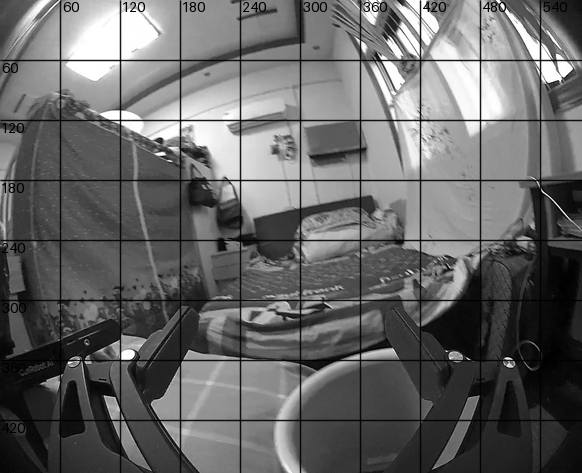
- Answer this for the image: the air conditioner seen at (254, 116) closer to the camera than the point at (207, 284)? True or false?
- false
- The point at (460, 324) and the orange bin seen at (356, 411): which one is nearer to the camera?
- the orange bin seen at (356, 411)
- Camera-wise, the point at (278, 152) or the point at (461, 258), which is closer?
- the point at (461, 258)
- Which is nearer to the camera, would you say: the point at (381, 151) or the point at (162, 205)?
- the point at (162, 205)
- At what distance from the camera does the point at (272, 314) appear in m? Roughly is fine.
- 0.7 m
